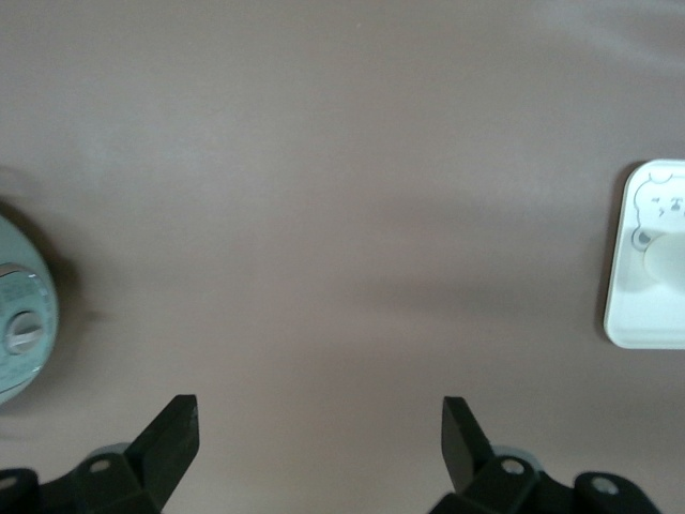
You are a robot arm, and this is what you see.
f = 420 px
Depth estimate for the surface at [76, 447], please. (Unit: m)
Roughly 0.503 metres.
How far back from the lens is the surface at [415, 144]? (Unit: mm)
Roughly 454 millimetres.
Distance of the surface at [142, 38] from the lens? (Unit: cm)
Roughly 42.3 centimetres.
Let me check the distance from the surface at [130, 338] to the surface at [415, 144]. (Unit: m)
Roughly 0.396 metres.
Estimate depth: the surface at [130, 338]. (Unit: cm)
Roughly 48.1 centimetres.
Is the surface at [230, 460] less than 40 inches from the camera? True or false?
True.
